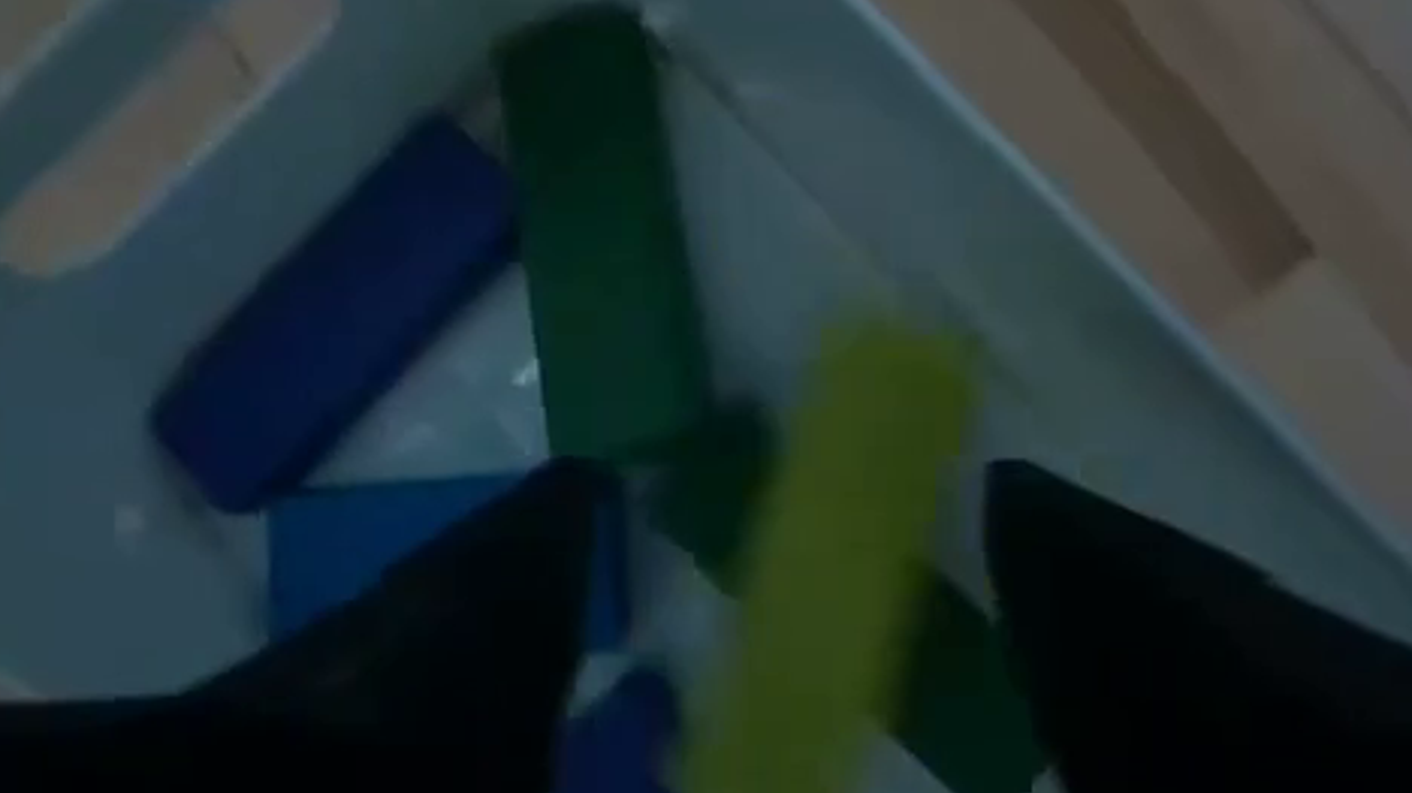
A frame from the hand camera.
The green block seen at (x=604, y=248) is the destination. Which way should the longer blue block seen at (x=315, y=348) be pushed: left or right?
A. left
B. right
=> B.
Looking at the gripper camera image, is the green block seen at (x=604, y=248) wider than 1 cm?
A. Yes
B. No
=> A.
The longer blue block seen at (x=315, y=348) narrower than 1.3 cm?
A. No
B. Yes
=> A.
